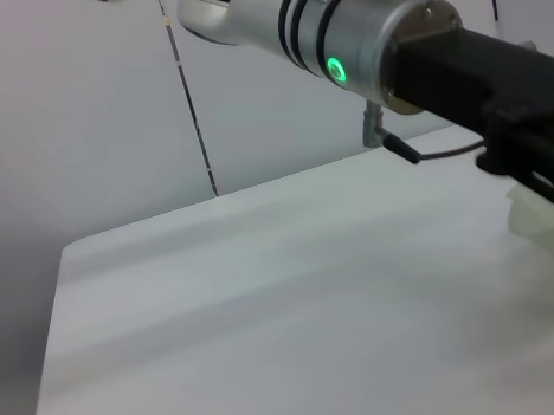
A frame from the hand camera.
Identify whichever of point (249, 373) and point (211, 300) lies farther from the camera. Point (211, 300).
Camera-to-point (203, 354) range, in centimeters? Approximately 50.9 cm.
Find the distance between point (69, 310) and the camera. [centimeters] Approximately 65.0 cm.
